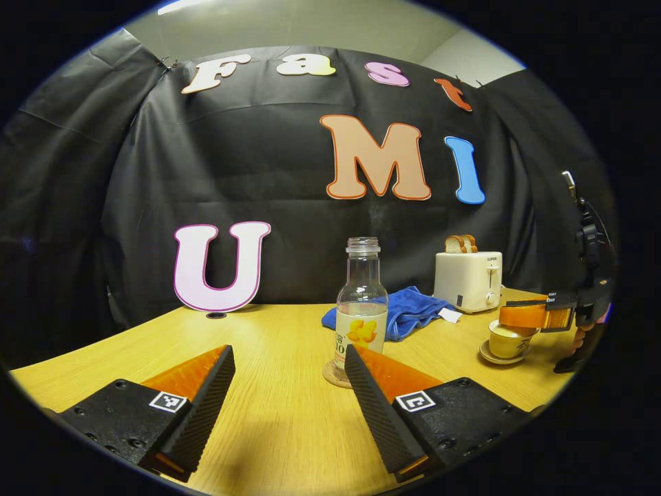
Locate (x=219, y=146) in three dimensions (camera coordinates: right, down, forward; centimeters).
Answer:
(-40.2, -44.7, 67.8)

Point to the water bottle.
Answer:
(361, 310)

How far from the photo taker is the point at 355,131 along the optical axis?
68.2cm

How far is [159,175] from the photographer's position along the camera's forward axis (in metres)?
0.632

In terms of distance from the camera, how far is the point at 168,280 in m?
0.637

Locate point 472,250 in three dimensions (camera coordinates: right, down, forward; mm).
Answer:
(450, 5, 590)

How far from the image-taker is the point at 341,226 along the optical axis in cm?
74.1

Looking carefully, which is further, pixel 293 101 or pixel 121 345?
pixel 293 101

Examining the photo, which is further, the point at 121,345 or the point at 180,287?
the point at 180,287

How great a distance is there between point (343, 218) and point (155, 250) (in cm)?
69.9

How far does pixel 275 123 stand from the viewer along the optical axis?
679mm

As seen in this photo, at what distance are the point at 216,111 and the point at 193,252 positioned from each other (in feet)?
2.196

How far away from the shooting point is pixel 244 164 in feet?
2.281

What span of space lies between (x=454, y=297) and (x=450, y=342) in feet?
0.983

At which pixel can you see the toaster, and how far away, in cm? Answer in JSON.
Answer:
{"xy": [468, 281], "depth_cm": 53.4}

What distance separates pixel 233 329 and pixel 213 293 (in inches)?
9.89

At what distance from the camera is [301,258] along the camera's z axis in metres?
0.740

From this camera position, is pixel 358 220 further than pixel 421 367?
Yes

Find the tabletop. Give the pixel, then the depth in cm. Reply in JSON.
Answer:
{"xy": [277, 413], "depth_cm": 16.6}

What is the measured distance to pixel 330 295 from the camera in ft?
2.509
